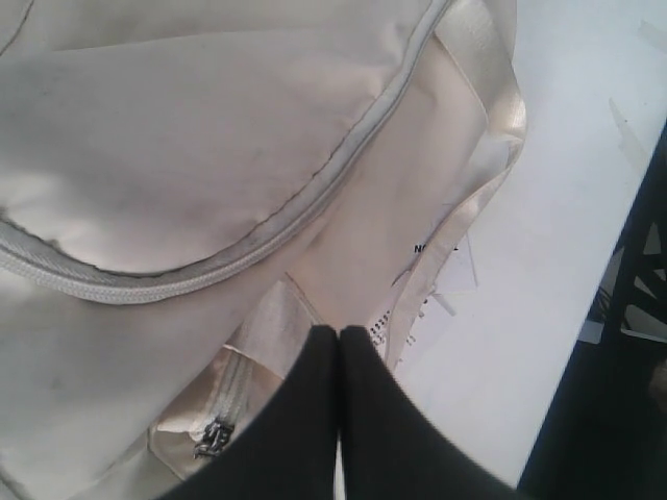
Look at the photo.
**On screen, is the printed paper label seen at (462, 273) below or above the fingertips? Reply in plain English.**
The printed paper label seen at (462, 273) appears above the fingertips in the photo.

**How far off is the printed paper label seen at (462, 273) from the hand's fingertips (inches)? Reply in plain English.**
Around 11 inches, I'd say.

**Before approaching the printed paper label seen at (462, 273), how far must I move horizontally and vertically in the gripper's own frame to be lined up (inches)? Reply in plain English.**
It's 4 inches right and 4 inches down in the gripper's frame.

